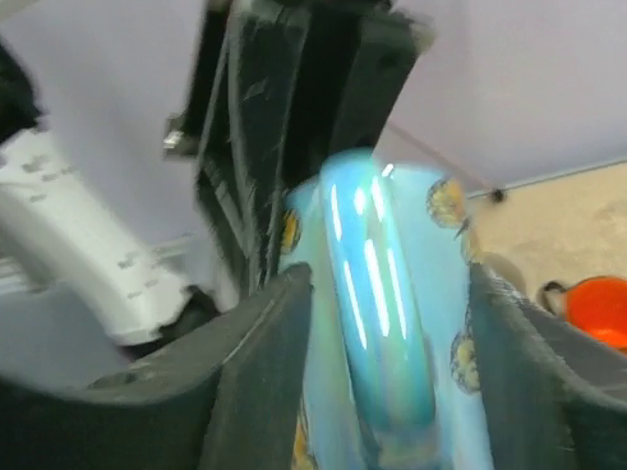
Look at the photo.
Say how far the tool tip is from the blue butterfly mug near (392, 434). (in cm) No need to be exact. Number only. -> 3
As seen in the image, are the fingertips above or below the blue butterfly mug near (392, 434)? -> above
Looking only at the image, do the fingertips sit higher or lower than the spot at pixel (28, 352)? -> higher
